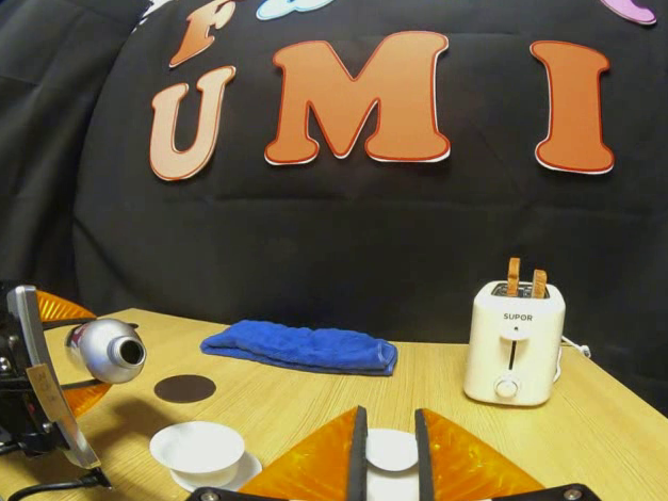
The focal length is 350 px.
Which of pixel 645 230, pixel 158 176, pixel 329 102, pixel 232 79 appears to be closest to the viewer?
pixel 645 230

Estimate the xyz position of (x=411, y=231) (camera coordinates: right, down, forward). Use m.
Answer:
(0.136, -0.038, 0.588)

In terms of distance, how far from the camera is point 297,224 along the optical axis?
66.6 centimetres

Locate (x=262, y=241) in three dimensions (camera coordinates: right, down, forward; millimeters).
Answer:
(-149, -22, 697)

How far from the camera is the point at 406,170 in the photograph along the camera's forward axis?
57.2cm

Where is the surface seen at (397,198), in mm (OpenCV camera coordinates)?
(111, -104, 588)

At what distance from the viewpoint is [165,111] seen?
78.5 cm

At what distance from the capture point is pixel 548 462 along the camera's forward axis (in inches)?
8.65

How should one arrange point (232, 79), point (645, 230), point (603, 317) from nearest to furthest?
point (645, 230), point (603, 317), point (232, 79)

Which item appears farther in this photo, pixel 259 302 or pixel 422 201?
pixel 259 302

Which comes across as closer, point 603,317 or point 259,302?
point 603,317

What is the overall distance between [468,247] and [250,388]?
1.447 feet

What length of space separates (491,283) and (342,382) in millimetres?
308

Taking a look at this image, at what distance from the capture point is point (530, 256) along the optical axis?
0.515 meters

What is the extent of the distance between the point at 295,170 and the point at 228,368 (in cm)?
43.2

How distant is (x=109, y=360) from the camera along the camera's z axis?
234 millimetres

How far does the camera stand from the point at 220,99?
0.713 meters

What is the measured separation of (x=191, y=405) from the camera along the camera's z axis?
38.6 centimetres

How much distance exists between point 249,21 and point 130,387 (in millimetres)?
952

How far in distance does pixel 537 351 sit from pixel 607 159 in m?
0.395

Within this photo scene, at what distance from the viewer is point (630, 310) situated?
437mm

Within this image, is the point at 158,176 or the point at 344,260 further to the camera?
the point at 158,176

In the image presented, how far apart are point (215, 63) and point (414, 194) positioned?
2.154 ft
